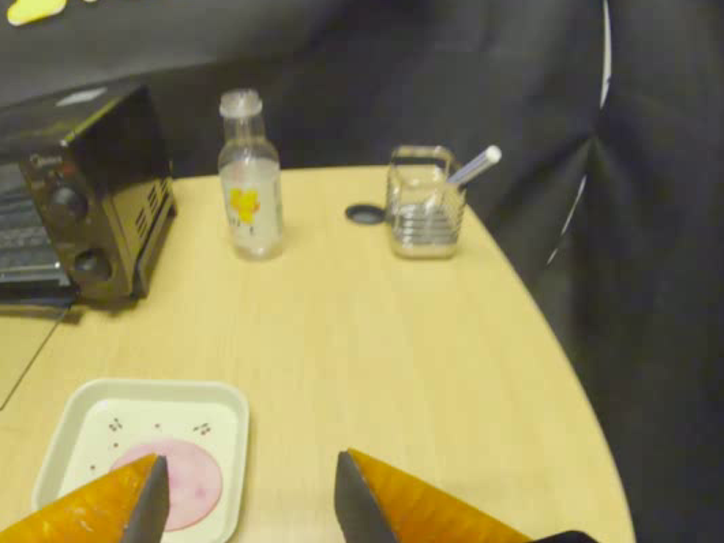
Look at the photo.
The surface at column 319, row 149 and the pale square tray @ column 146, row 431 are 55.0 centimeters apart.
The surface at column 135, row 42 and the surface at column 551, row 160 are 73.6 centimeters apart.
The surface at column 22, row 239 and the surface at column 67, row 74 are 35.2 centimeters apart.
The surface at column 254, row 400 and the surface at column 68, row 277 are 22.4 centimeters apart.
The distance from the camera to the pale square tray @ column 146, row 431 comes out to 26.6 centimeters.
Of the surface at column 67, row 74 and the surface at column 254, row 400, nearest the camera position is the surface at column 254, row 400.
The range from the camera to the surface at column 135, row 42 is 51.1 centimeters.
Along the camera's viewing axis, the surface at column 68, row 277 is 34.0 centimeters out.
